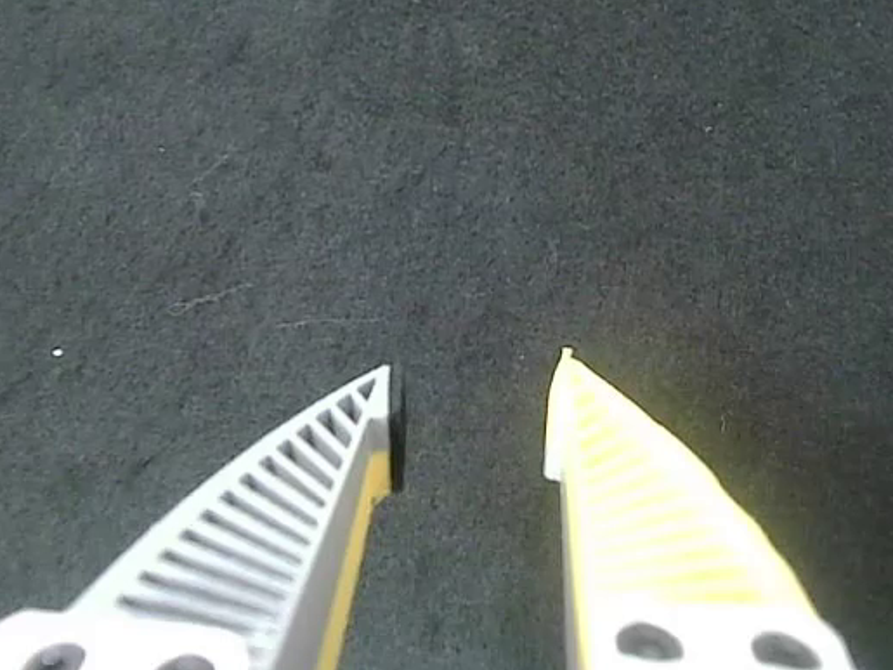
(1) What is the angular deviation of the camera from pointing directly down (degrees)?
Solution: 16
